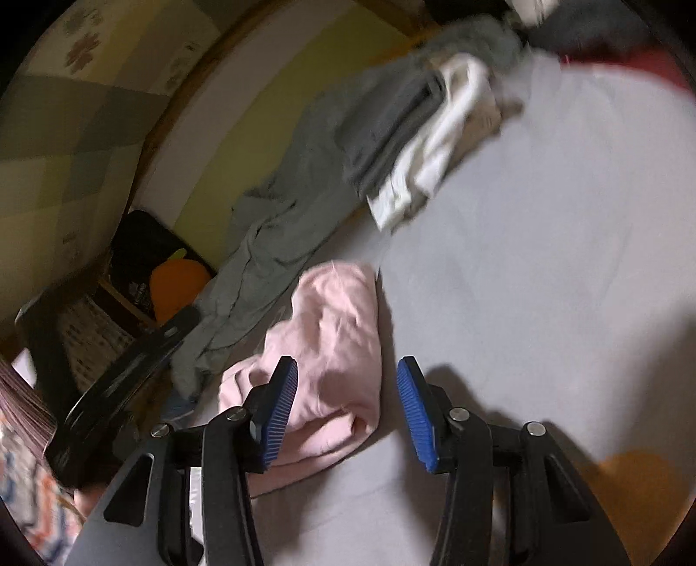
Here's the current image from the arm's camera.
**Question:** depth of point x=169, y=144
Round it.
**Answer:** 35 in

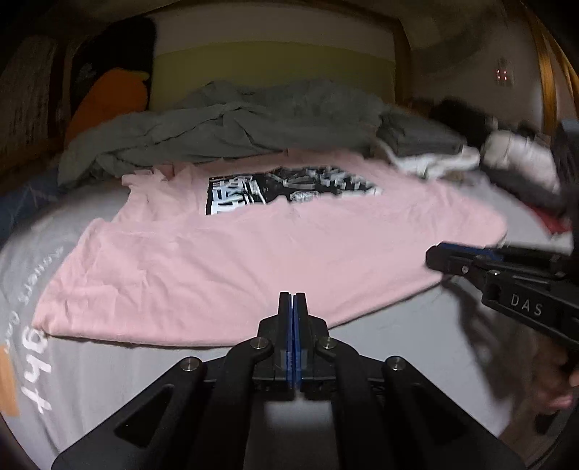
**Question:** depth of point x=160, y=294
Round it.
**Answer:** 5 in

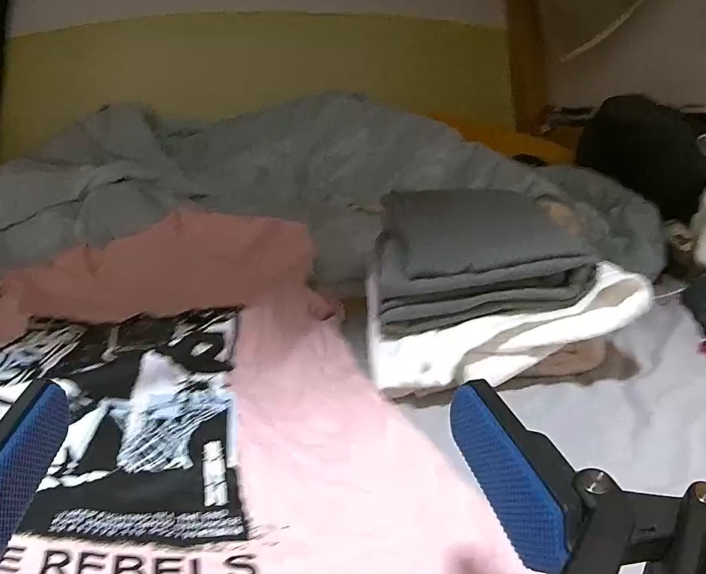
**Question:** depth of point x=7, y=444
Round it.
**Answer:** 3 in

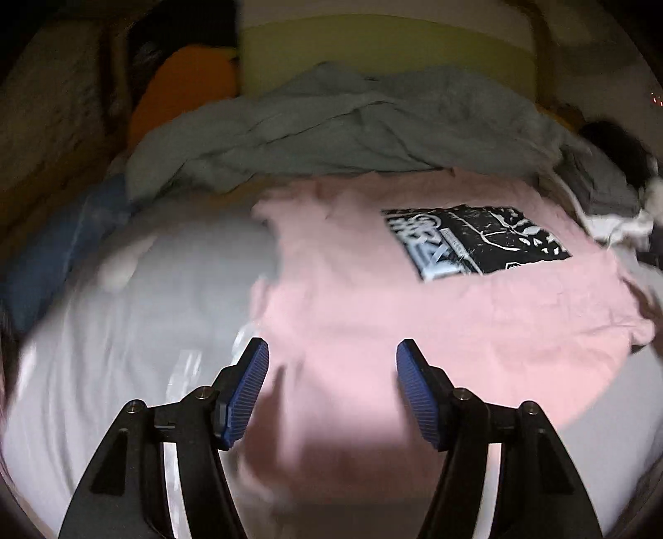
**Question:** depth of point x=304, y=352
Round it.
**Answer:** 6 in

